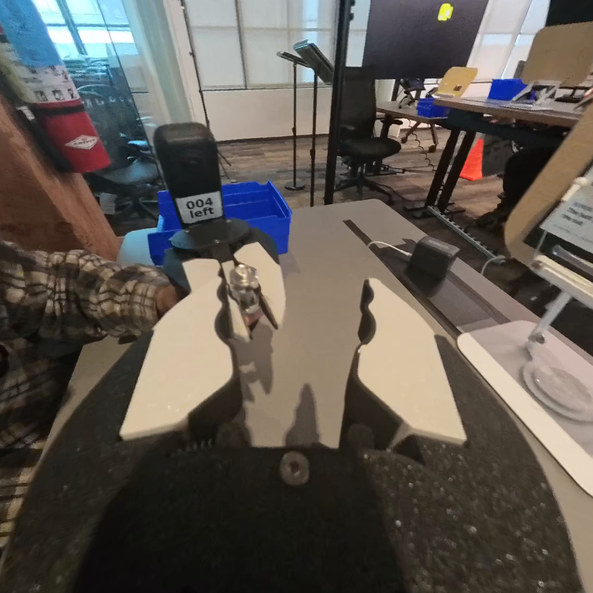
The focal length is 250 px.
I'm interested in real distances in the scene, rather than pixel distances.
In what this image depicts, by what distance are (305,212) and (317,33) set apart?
196.70 inches

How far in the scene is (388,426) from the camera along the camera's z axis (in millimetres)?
64

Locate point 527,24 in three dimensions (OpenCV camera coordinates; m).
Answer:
(4.237, -4.992, 4.572)

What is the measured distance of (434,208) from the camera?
7.728 feet

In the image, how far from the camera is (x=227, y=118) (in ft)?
13.79

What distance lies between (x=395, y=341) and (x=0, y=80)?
0.83 meters

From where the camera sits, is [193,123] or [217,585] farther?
[193,123]

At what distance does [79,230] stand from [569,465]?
1.01 m

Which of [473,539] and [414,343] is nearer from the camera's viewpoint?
[473,539]

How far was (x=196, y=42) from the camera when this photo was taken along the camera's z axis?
3.58 meters

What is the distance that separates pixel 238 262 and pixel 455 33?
200.08 inches

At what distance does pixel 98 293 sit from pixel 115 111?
9.802 feet

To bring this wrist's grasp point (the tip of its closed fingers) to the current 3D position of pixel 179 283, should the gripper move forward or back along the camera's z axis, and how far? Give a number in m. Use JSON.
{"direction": "forward", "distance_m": 0.036}

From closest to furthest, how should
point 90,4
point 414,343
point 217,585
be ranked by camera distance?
point 217,585, point 414,343, point 90,4

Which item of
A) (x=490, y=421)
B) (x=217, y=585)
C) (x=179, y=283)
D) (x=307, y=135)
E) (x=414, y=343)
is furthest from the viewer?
(x=307, y=135)

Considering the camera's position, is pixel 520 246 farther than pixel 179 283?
Yes

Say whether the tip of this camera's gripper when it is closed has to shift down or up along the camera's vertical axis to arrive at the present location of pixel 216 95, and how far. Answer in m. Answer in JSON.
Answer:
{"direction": "up", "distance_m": 3.197}

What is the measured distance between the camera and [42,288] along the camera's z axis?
0.34m

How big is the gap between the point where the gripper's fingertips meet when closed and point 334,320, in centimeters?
30.5

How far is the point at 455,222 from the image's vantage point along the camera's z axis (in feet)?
7.46

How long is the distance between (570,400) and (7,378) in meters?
0.69

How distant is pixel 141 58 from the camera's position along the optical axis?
3.33 metres

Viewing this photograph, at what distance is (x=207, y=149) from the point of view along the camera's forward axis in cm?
19.7

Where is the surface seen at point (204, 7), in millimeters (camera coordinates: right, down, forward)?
(-1250, -3943, 3395)

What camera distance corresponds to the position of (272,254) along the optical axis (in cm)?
20.7

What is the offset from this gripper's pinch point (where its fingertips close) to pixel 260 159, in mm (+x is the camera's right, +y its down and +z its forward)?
(-539, -2039, 3585)

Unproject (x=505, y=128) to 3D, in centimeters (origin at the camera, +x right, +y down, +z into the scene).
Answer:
(120.9, -96.9, 143.9)
